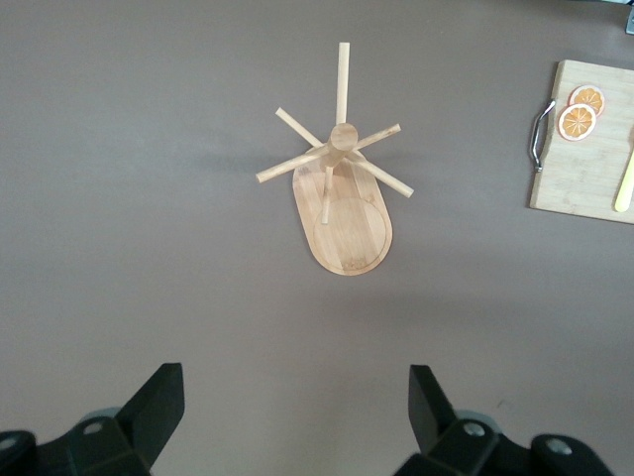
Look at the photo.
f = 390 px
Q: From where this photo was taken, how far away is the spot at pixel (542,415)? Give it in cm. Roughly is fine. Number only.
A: 69
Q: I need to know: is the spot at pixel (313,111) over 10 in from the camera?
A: Yes
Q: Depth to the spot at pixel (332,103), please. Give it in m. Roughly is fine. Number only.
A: 0.61
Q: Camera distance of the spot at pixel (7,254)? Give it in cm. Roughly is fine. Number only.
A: 62
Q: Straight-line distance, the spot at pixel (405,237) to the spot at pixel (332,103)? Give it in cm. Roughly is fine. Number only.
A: 25
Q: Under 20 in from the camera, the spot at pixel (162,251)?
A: No
